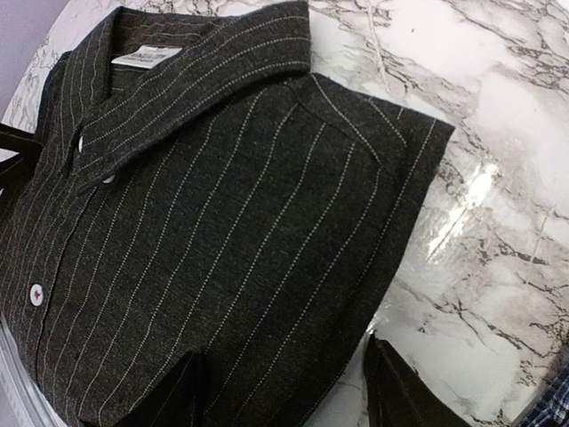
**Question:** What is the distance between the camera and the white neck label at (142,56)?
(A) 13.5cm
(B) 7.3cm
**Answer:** A

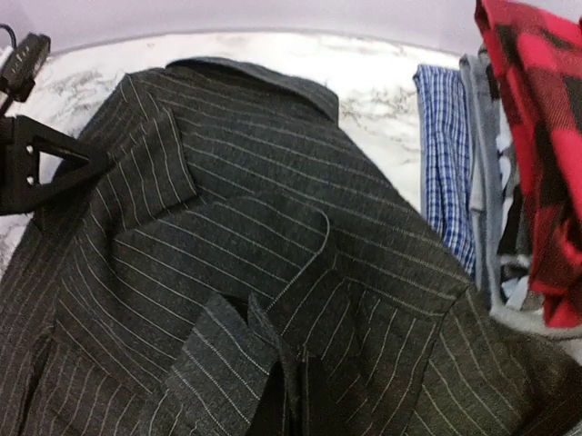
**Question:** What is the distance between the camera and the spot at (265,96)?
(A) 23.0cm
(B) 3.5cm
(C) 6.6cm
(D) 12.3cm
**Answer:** A

